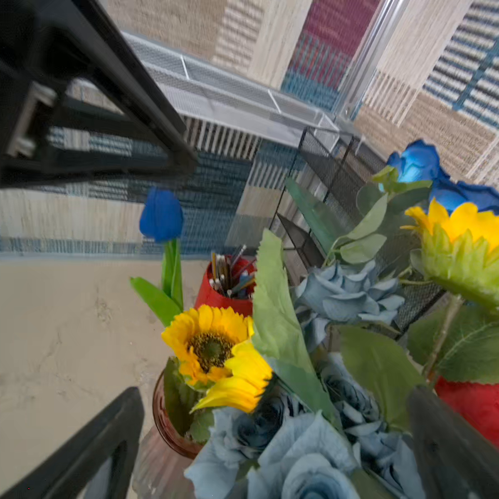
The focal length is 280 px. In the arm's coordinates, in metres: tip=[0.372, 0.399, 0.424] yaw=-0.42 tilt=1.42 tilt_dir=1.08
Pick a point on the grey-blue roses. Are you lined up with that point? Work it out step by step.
Grey-blue roses: at (313, 457)
Going straight down, the gripper lands: below the image
Gap right in the image ~ 0.036 m
Gap up in the image ~ 0.004 m
Image right, in the arm's axes = (cos(yaw), sin(yaw)) = (cos(-0.42), sin(-0.42)) = (0.913, -0.408)
Image up, in the arm's axes = (-sin(yaw), cos(yaw)) = (0.408, 0.913)
Move = gap right * image right + gap up * image up = 0.036 * (0.913, -0.408) + 0.004 * (0.408, 0.913) = (0.035, -0.011) m
Goal = tip + move = (0.372, 0.399) + (0.035, -0.011) = (0.407, 0.388) m
Length of the move = sqrt(0.035**2 + (-0.011)**2) = 0.037 m
Lined up (within 0.02 m)? 0.037 >= 0.02, so no
